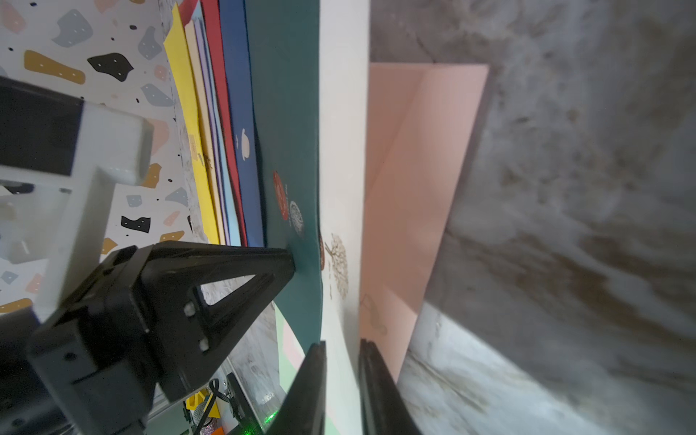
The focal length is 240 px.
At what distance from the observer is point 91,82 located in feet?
1.081

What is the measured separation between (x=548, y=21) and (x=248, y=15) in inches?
5.86

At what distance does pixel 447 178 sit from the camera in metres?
0.084

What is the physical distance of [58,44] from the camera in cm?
30.1

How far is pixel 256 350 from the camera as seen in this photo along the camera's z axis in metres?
0.299

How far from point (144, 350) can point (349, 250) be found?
103mm

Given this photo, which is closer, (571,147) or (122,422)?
(571,147)

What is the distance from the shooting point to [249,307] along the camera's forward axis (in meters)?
0.146

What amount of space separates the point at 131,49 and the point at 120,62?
2.3cm

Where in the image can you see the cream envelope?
(340,150)

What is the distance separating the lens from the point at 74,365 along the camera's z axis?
0.087 metres

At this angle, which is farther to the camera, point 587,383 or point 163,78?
point 163,78

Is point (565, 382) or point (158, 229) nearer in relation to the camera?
point (565, 382)

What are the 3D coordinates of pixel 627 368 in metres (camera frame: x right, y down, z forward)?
(0.072, 0.036, 0.062)

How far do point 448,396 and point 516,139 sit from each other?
0.322ft

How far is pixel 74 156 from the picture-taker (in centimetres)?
9.7

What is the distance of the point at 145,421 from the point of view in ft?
0.345

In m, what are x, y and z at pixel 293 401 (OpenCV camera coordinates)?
(-0.013, 0.046, 0.066)
